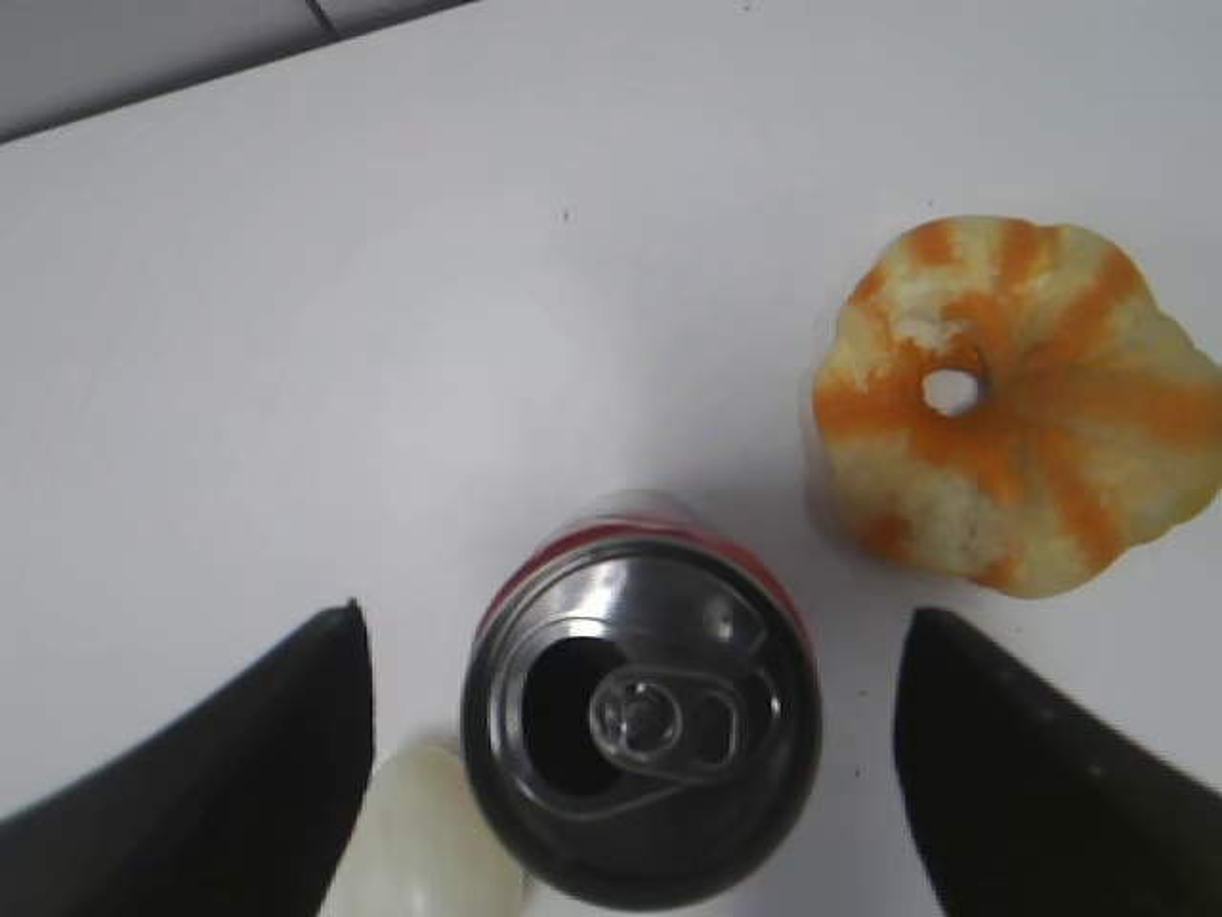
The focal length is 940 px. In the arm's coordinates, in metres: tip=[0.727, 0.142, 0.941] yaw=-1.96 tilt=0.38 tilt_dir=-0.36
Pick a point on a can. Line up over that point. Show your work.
Can: at (642, 721)
Where the gripper would land: (628, 641)
Error right in the image: about 0.003 m
Error up in the image: about -0.012 m
Image right, in the arm's axes = (cos(yaw), sin(yaw)) = (cos(-1.96), sin(-1.96)) = (-0.379, -0.925)
Image up, in the arm's axes = (-sin(yaw), cos(yaw)) = (0.925, -0.379)
Move = error right * image right + error up * image up = 0.003 * (-0.379, -0.925) + (-0.012) * (0.925, -0.379) = (-0.012, 0.002) m
New position = tip + move = (0.727, 0.142) + (-0.012, 0.002) = (0.715, 0.144) m
Length of the move = sqrt((-0.012)^2 + 0.002^2) = 0.012 m
Already lined up (within 0.02 m)? 0.012 < 0.02, so yes
